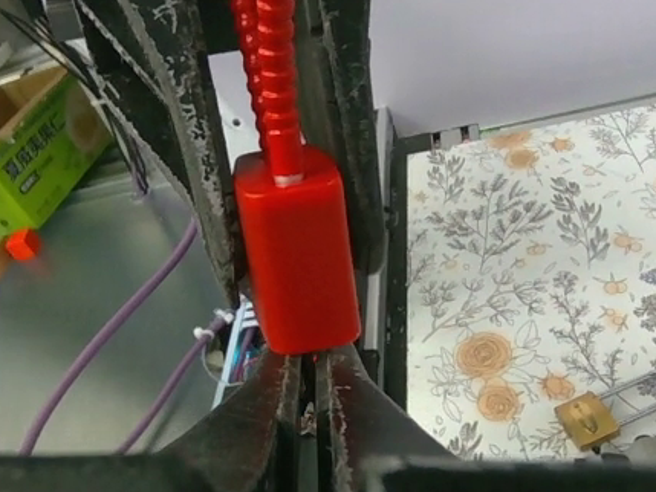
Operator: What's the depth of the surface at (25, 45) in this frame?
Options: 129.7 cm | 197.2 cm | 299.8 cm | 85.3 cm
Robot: 129.7 cm
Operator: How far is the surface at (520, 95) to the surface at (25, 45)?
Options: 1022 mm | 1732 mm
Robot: 1022 mm
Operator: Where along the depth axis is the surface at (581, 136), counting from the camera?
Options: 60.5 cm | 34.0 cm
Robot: 60.5 cm
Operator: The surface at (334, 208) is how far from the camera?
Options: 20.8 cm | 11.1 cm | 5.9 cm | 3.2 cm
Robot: 11.1 cm
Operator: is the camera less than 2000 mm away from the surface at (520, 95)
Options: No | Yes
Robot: Yes
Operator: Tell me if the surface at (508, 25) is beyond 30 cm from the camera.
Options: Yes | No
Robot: Yes
